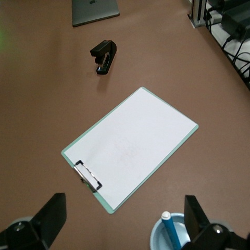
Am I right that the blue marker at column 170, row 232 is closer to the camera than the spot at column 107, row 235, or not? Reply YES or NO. YES
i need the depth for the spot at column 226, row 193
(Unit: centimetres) approximately 41.6cm
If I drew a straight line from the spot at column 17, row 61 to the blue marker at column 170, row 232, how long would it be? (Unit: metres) approximately 0.830m
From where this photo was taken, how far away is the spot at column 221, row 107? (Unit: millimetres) approximately 535mm
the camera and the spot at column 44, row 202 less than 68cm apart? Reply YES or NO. YES
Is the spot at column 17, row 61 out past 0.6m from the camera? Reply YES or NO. YES
